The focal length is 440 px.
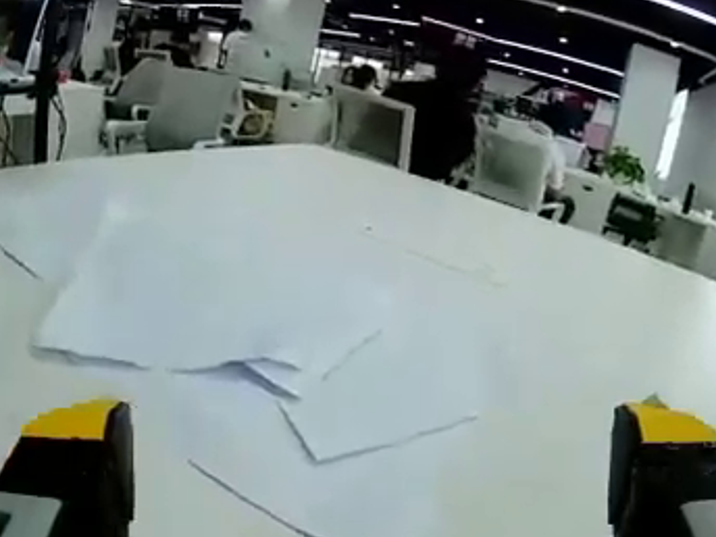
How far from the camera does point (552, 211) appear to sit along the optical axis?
8.118 ft

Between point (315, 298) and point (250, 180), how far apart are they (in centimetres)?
43.7

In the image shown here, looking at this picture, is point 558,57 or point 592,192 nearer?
point 592,192

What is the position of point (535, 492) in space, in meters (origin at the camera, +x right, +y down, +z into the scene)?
(0.116, 0.154, 0.249)

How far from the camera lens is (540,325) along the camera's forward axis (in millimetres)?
485

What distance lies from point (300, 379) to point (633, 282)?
69.2 centimetres

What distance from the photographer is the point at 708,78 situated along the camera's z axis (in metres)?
3.907

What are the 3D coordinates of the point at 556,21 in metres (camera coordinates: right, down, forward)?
(2.435, -2.945, 4.316)

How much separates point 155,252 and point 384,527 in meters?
0.361

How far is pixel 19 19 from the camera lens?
662 mm

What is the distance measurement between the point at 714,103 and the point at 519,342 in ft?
19.128

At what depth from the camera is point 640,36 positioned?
393.9cm

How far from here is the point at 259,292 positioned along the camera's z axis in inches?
16.70

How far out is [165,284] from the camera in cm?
39.1

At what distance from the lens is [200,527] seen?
187 mm

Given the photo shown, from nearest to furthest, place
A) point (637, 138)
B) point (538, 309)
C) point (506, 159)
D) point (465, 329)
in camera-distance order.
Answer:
point (465, 329) < point (538, 309) < point (506, 159) < point (637, 138)

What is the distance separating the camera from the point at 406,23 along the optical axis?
4453 millimetres

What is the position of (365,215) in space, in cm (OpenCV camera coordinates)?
(1.2, -9.1, 74.7)

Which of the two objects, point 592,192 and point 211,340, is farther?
point 592,192

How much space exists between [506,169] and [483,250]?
6.091 feet

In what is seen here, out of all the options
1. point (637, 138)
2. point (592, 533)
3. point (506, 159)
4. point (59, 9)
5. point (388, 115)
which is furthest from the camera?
point (637, 138)

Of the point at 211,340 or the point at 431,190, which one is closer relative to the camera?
the point at 211,340

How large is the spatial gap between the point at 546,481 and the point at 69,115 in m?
2.322
